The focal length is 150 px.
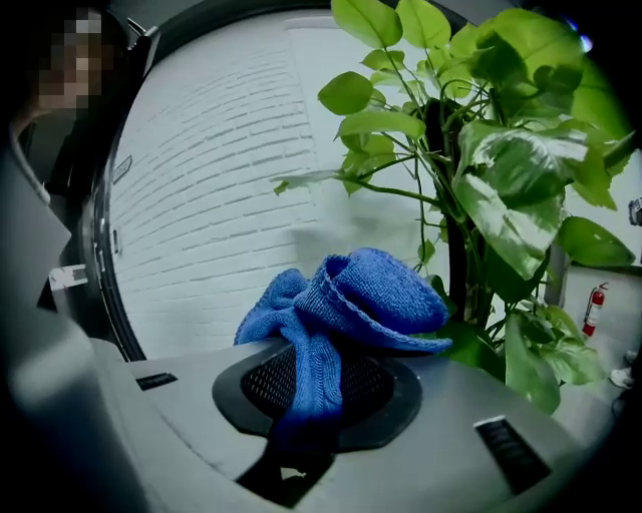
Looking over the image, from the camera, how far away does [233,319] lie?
57.3 centimetres

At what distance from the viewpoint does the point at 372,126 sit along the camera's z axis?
0.511 feet

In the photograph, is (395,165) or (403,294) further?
(395,165)

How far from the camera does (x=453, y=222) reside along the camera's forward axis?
0.717 feet

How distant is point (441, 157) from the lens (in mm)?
191

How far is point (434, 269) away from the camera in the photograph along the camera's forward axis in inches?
22.64

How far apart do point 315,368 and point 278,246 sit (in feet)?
1.648

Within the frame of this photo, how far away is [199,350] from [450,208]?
108.8 cm

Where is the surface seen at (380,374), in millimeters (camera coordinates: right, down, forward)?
(27, 54, 57)

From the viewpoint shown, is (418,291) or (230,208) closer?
(418,291)

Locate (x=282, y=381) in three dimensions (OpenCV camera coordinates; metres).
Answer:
(-0.024, 0.076, 0.076)

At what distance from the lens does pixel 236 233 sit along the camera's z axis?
0.537 m

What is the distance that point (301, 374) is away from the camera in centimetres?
7.8

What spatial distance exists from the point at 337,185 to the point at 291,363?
1.829 feet

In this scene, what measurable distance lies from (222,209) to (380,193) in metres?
0.620

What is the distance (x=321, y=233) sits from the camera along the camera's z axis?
0.546 meters

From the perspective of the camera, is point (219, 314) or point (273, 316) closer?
point (273, 316)
